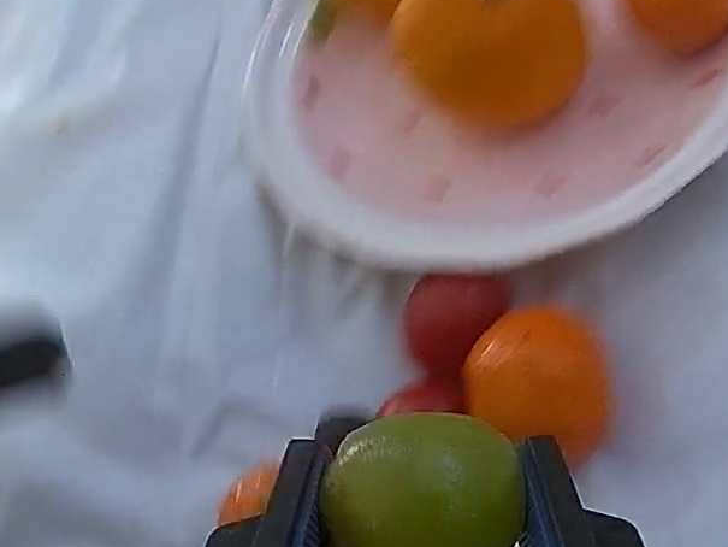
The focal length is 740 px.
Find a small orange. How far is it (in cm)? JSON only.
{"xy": [536, 371], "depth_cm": 18.2}
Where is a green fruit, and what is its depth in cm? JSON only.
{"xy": [422, 495], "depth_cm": 10.1}
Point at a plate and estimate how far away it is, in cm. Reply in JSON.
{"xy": [362, 164], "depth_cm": 26.2}
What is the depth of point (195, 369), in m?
0.250
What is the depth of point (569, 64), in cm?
22.2
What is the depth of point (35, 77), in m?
0.341
